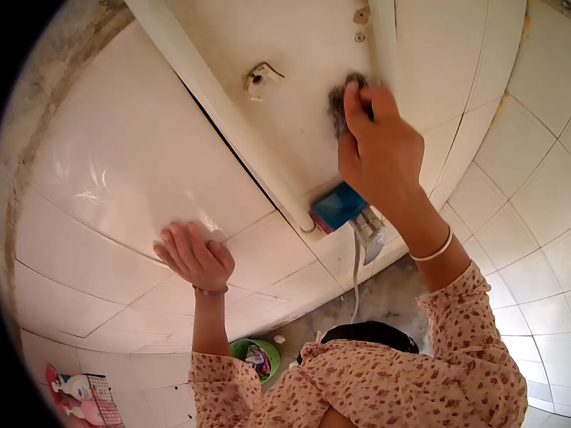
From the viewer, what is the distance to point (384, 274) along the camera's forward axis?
1303 mm

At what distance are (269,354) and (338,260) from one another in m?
0.888

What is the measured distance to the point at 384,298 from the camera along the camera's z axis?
1239mm

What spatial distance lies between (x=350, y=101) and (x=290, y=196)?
14.6 cm

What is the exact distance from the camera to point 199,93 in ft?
0.441

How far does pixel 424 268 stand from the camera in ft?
0.827

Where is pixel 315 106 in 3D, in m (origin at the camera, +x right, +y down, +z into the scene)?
(0.027, -0.110, 0.205)

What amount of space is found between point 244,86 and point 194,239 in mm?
195

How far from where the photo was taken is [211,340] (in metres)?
0.322

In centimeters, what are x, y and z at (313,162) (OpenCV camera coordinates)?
(3.4, -6.6, 27.3)

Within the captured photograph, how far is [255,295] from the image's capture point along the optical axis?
61.2 cm

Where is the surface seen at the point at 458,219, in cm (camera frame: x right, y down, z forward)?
(74.1, 2.5, 74.2)

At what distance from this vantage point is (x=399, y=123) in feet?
0.531

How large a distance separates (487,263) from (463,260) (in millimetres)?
723

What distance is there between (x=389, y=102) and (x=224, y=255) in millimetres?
295

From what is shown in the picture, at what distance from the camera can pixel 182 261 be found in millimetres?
282

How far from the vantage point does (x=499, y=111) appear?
1.036 ft
